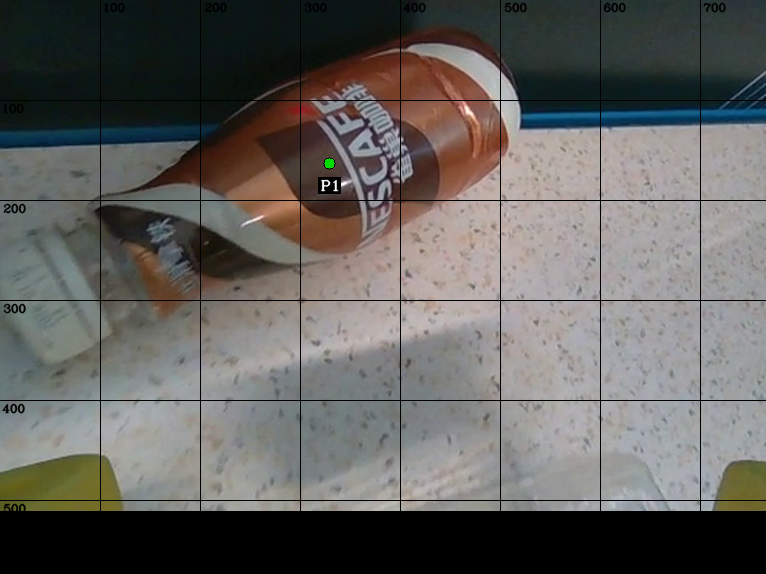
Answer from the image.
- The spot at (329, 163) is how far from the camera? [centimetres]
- 16.8 cm
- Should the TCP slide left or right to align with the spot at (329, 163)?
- left
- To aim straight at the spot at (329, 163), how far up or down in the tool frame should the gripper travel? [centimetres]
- 2.3 cm up
